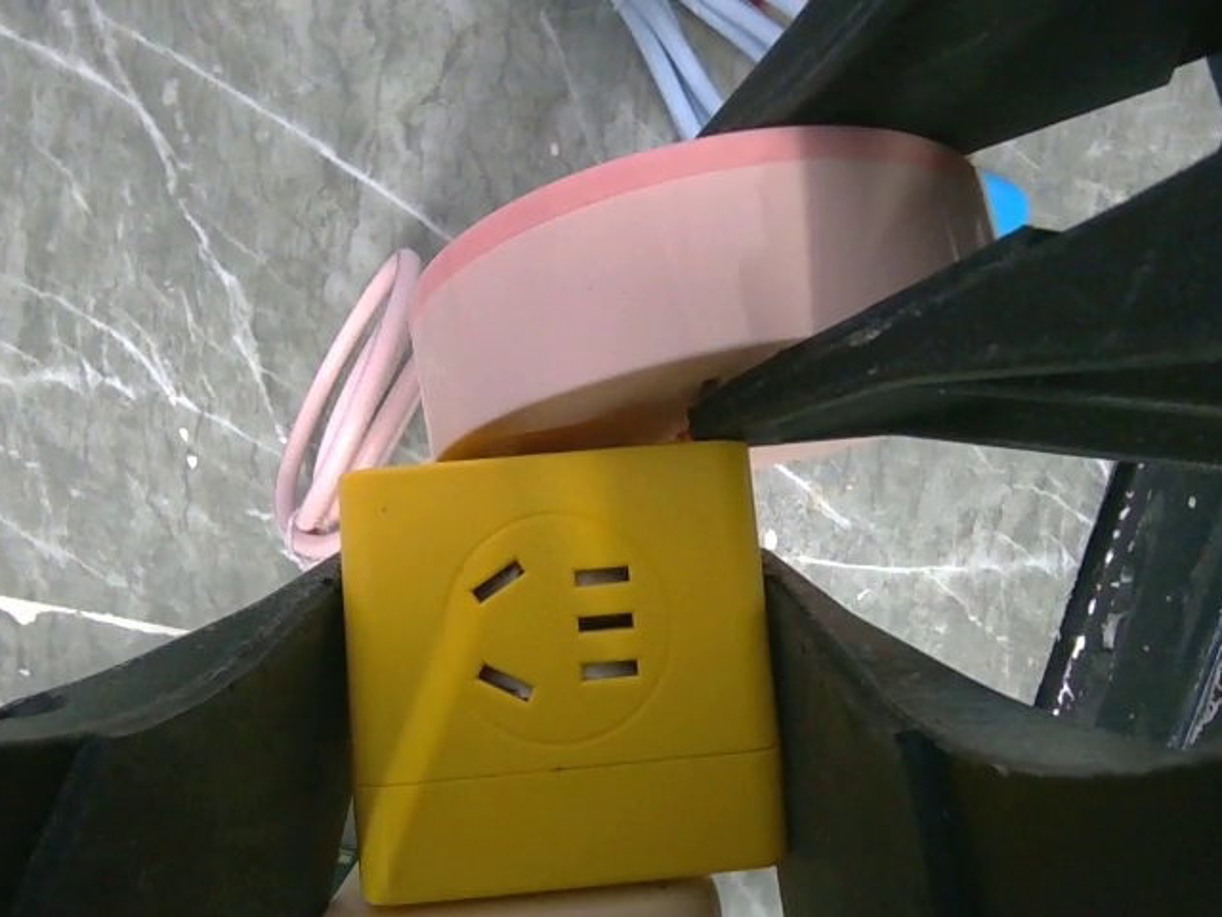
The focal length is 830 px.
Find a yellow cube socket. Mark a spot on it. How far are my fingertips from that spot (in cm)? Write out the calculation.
Where the fingertips would meet: at (565, 560), depth ≈ 14.9 cm
Yellow cube socket: at (566, 650), depth ≈ 11.2 cm
Forward = object depth − fingertip depth = 11.2 − 14.9 = -3.7 cm
Right of the fingertips ≈ 0.2 cm
Down from the fingertips ≈ 0.8 cm
Total distance = √(forward² + right² + down²) = √((-3.7)² + 0.2² + 0.8²) = 3.8 cm
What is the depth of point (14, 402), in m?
0.304
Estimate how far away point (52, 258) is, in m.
0.296
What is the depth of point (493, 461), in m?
0.115
